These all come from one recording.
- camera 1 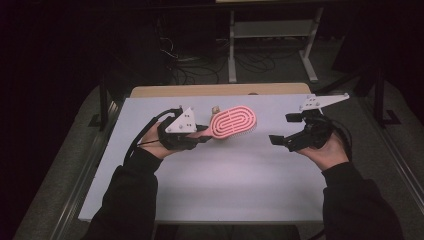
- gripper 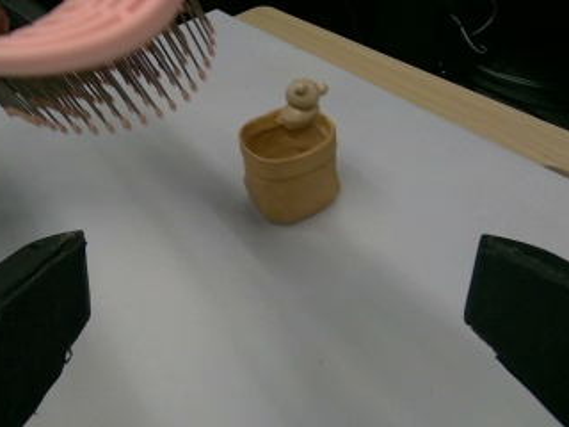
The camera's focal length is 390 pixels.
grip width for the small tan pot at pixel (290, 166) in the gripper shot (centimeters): 7
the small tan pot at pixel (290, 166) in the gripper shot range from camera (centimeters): 29
